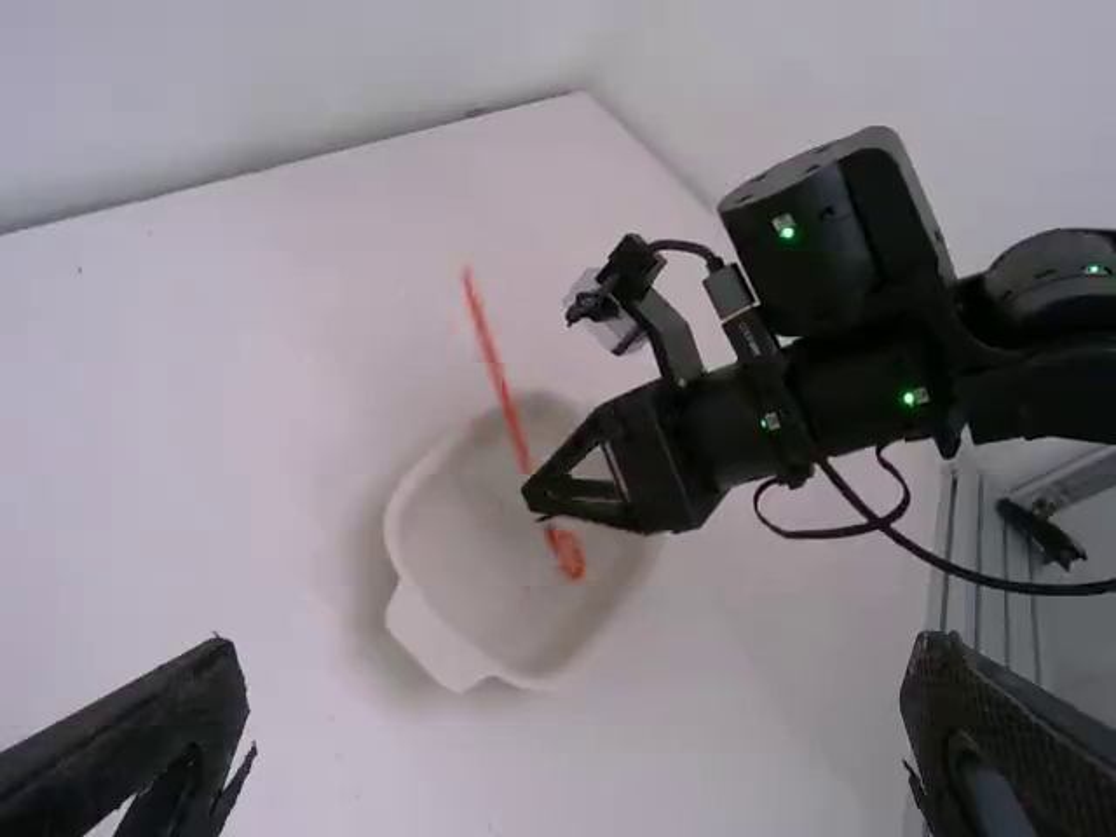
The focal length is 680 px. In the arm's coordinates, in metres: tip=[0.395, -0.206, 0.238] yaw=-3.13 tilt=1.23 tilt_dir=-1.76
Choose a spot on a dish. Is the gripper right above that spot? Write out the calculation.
Dish: at (403, 523)
Going straight down, the gripper lands: below the image
Error right in the image ≈ 0.027 m
Error up in the image ≈ 0.172 m
Image right, in the arm's axes = (cos(yaw), sin(yaw)) = (cos(-3.13), sin(-3.13)) = (-1.000, -0.012)
Image up, in the arm's axes = (-sin(yaw), cos(yaw)) = (0.012, -1.000)
Move = error right × image right + error up × image up = 0.027 × (-1.000, -0.012) + 0.172 × (0.012, -1.000) = (-0.025, -0.172) m
New position = tip + move = (0.395, -0.206) + (-0.025, -0.172) = (0.370, -0.378) m
Length of the move = √((-0.025)² + (-0.172)²) = 0.174 m
Lined up (within 0.02 m)? 0.174 ≥ 0.02, so no
